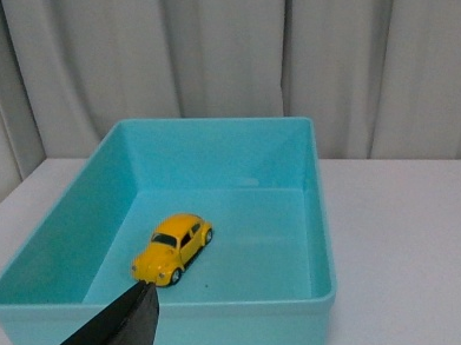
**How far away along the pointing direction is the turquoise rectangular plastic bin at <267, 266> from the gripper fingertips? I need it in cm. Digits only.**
29.9

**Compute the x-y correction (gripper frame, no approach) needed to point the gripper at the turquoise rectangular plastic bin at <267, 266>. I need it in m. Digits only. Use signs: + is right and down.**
(-0.039, 0.244)

